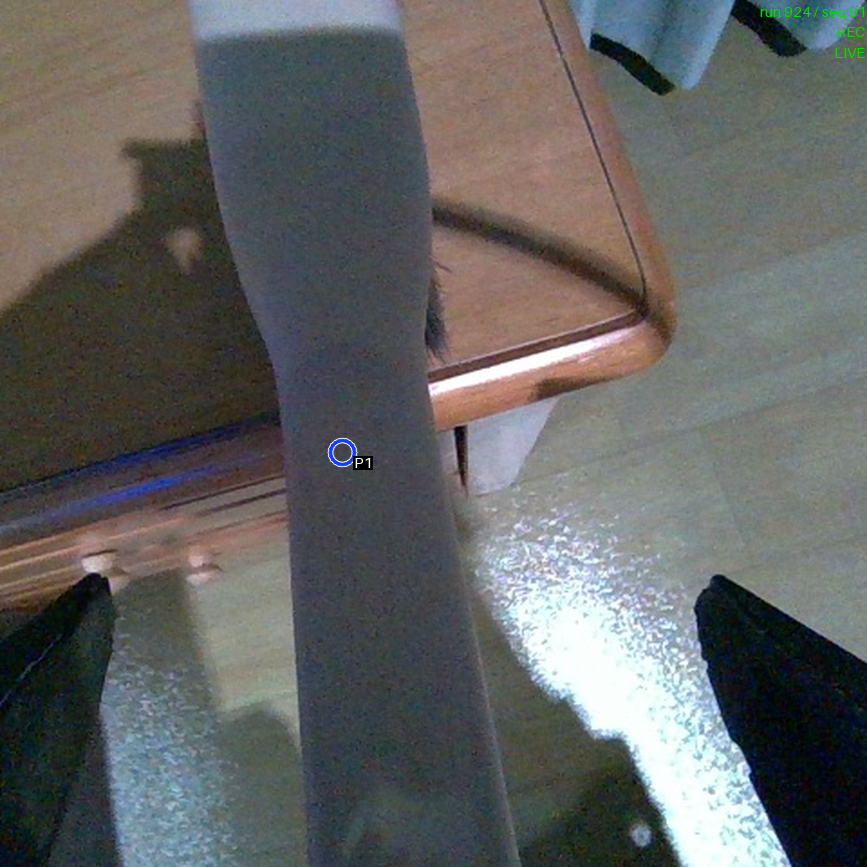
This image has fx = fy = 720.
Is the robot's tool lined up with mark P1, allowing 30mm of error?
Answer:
yes
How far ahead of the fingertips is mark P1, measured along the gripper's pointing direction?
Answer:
About 12mm.
